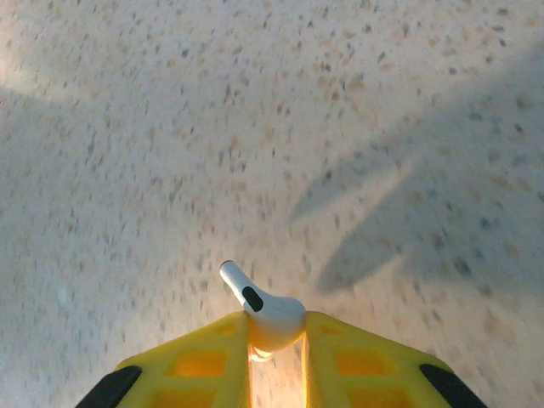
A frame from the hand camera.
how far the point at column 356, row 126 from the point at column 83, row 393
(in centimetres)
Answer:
Around 16.1 cm.
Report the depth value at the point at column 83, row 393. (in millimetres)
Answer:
Estimated at 147 mm.
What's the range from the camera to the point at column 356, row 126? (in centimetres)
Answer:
About 10.0 cm.
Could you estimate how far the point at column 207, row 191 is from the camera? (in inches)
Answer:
I'd say 4.8 in.
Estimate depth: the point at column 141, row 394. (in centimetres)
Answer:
5.5 cm from the camera.
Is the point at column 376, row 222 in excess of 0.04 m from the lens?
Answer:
yes
